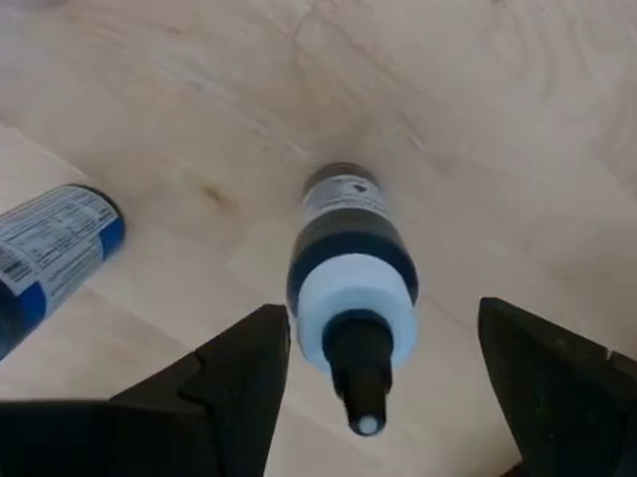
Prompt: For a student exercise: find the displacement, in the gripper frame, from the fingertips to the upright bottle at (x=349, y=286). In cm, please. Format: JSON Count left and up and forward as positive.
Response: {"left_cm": 0.9, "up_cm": 1.5, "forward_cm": -1.5}

